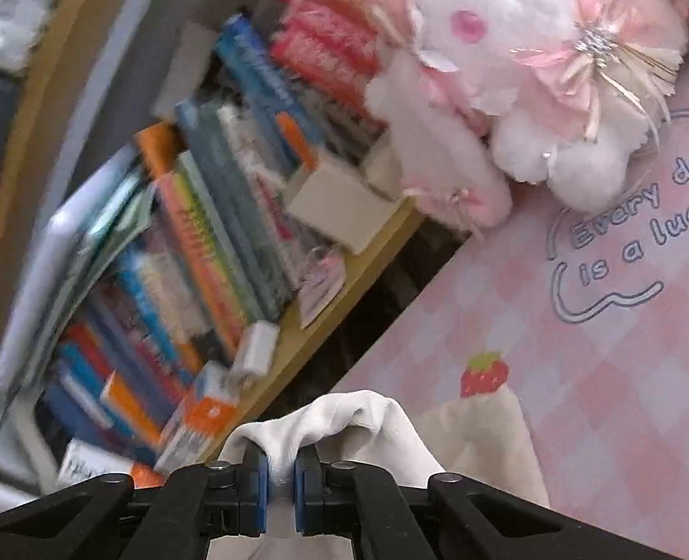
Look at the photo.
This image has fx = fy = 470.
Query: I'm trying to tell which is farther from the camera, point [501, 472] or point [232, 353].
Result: point [232, 353]
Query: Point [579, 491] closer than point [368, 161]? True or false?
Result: true
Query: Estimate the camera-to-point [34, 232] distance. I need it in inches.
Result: around 15.3in
